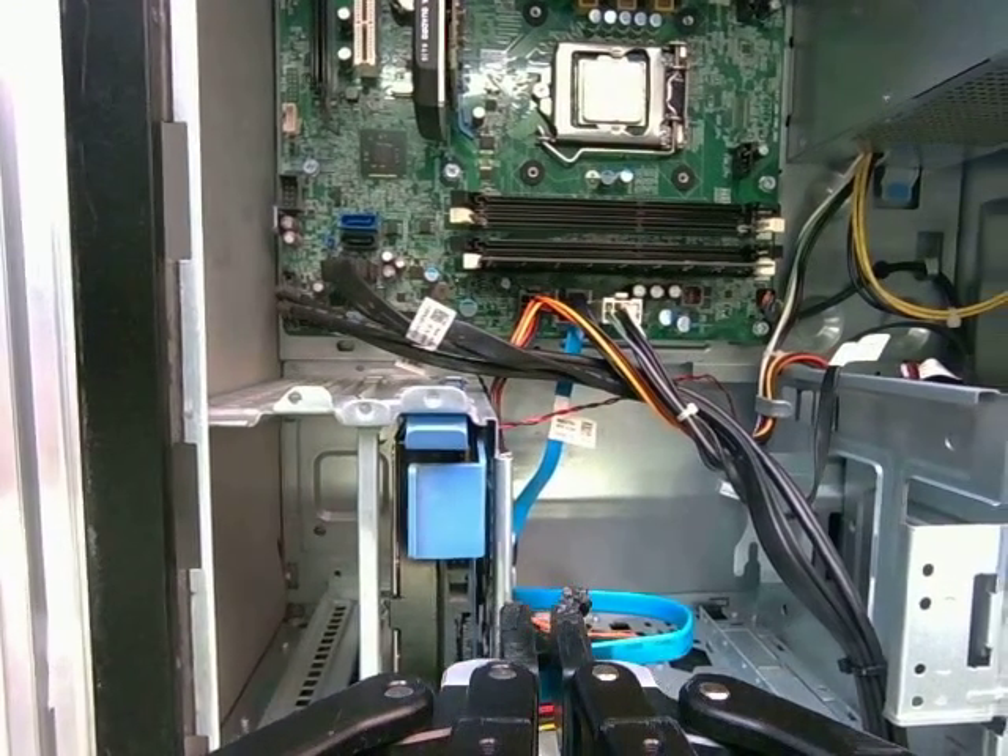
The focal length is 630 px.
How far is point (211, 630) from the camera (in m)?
0.157
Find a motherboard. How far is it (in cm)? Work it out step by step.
Pixel: (495, 153)
Endpoints: (279, 168), (777, 171)
Span in the image = sqrt((777 - 279)**2 + (171 - 168)**2) = 498 px
True span ~ 24.2 cm
Distance from the camera = focal length * true span / span in the image = 630 * 24.2 / 498 = 30.6 cm
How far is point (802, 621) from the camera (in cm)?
29.8
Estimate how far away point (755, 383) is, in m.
0.325
